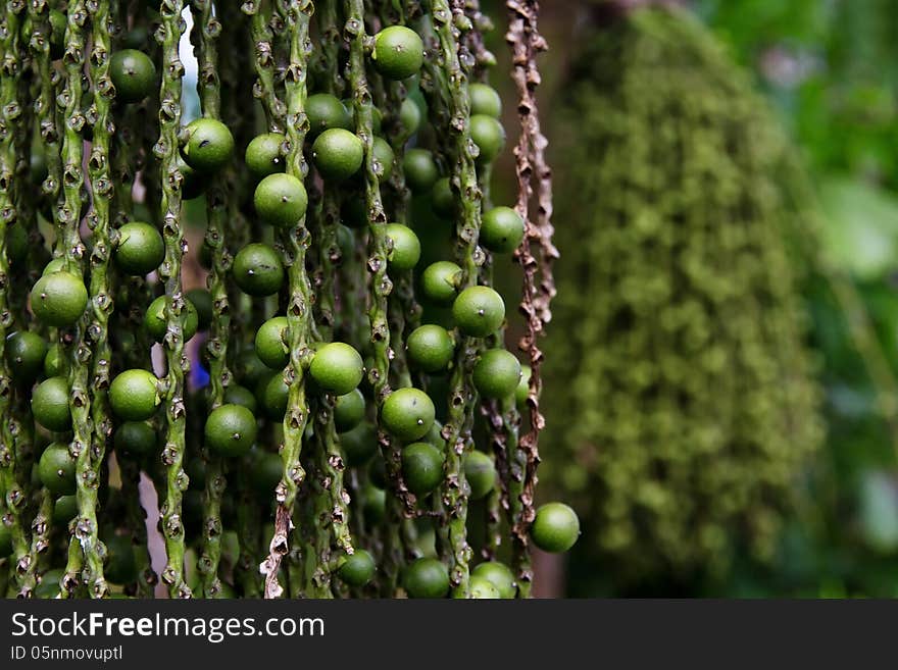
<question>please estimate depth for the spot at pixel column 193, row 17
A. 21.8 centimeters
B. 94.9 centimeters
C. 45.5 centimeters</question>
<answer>C</answer>
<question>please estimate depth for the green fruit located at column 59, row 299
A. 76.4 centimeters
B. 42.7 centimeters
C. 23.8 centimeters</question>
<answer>B</answer>
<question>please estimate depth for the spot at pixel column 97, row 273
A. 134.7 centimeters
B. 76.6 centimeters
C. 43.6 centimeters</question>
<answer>C</answer>
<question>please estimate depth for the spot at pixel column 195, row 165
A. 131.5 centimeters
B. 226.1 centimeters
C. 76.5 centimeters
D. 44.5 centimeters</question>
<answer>D</answer>
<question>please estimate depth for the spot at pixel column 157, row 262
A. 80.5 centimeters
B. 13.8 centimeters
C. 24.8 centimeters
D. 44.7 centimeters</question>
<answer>D</answer>
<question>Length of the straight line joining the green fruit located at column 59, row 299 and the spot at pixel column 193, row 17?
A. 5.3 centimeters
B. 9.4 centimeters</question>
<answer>B</answer>
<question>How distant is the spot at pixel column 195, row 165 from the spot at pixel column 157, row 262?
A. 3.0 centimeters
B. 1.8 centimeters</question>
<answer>A</answer>
